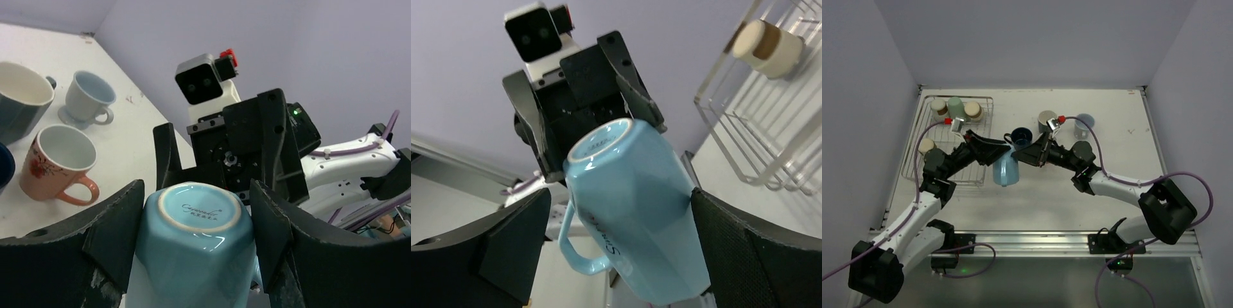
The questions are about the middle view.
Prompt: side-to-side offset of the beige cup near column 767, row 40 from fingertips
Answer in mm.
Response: 231 mm to the right.

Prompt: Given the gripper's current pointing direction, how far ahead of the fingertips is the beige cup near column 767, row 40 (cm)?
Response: 31.3 cm.

